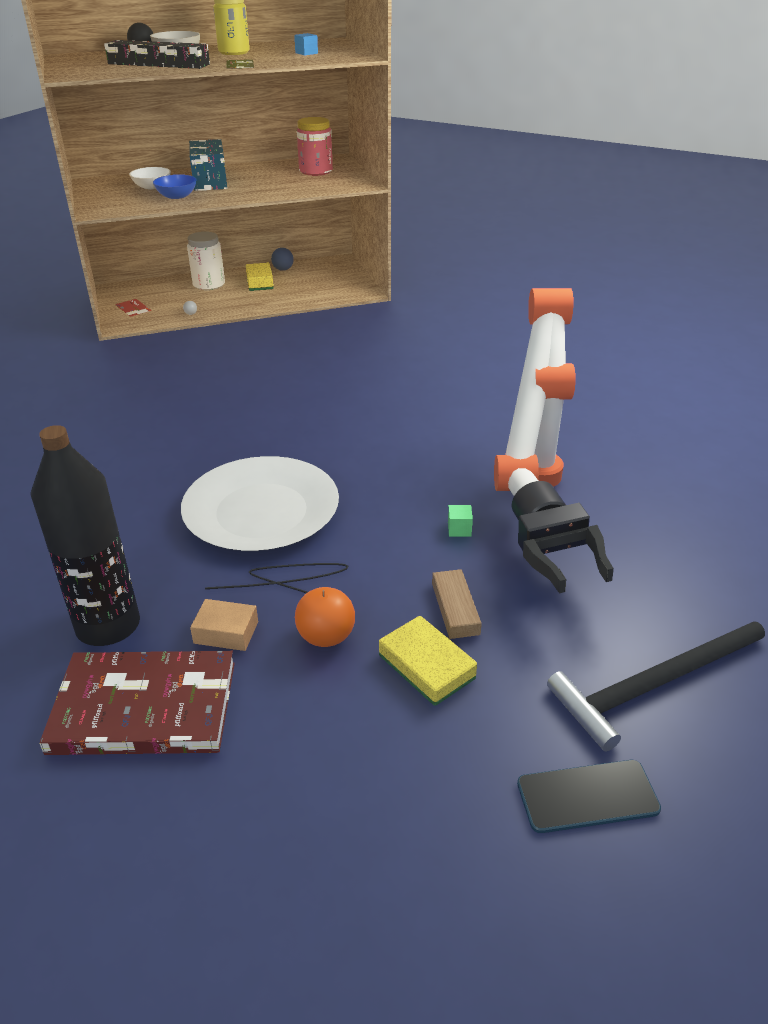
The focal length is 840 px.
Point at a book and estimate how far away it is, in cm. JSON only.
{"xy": [140, 703], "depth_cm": 102.8}
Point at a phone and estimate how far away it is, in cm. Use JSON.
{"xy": [587, 796], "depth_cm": 94.0}
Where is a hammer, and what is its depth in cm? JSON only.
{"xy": [643, 682], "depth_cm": 105.0}
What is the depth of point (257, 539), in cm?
130.4
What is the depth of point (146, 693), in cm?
104.0
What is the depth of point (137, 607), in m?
1.166
